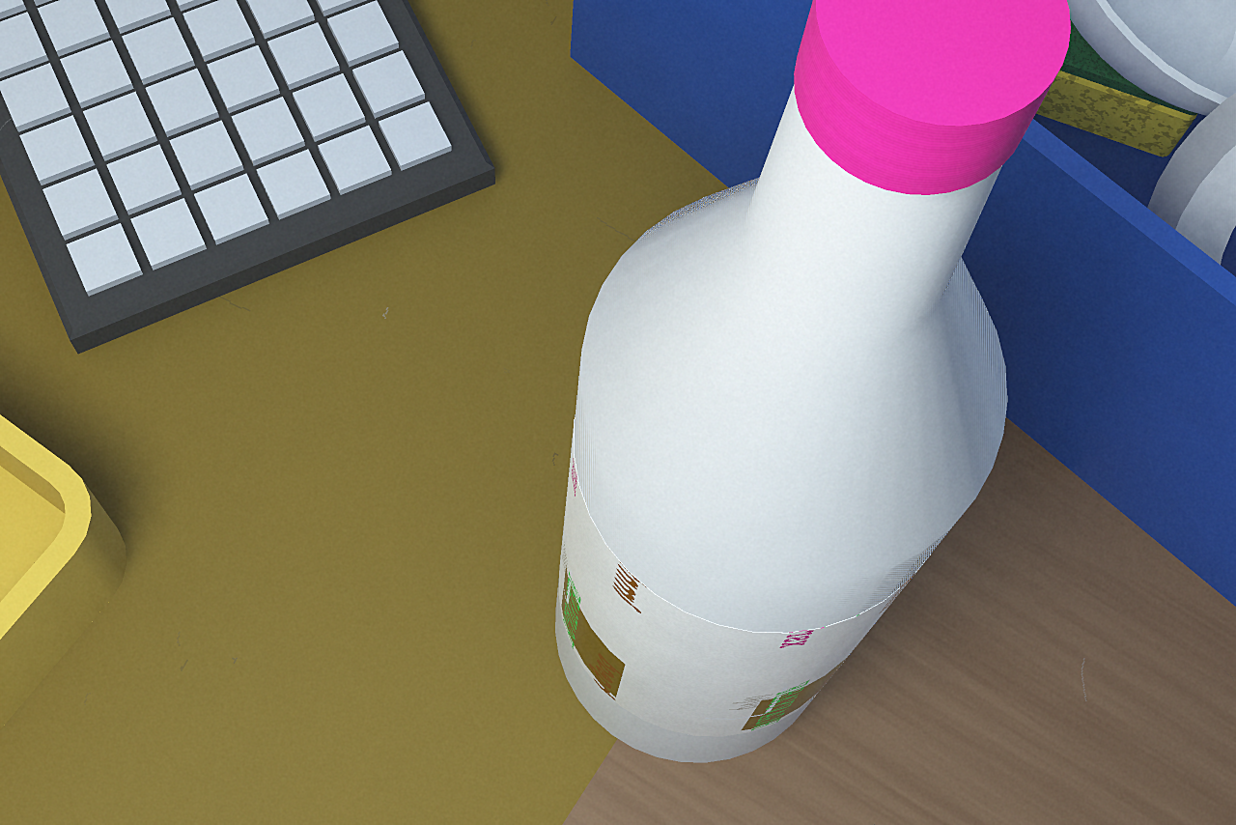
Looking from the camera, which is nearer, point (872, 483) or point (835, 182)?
point (835, 182)

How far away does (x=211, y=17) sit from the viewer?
0.53 m

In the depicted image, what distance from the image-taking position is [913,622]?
493mm

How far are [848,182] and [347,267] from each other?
318 mm

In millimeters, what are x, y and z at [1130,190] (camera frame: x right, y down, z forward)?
(155, -67, 541)

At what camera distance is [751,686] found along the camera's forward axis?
382 mm

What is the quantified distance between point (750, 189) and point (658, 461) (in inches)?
1.92

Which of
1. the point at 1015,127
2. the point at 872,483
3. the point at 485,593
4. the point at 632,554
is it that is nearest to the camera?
the point at 1015,127

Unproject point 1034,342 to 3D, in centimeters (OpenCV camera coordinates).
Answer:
(11.1, -1.9, 47.3)

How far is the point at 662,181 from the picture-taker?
53.7 centimetres

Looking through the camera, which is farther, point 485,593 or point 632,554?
point 485,593

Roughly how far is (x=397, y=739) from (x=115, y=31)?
22.6 centimetres

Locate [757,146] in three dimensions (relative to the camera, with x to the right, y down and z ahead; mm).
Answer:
(40, -75, 505)

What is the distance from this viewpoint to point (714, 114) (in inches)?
20.06

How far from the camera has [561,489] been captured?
1.645ft

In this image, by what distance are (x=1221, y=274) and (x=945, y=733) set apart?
151 mm

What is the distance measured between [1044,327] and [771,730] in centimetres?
12.6

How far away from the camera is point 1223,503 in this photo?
464 mm

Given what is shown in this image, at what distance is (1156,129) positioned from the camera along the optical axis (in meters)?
0.53

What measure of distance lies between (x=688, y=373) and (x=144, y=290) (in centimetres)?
26.3

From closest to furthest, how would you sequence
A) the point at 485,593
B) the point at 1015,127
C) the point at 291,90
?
the point at 1015,127 < the point at 485,593 < the point at 291,90

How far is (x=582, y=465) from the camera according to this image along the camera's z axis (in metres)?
0.33

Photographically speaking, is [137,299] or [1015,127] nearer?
[1015,127]
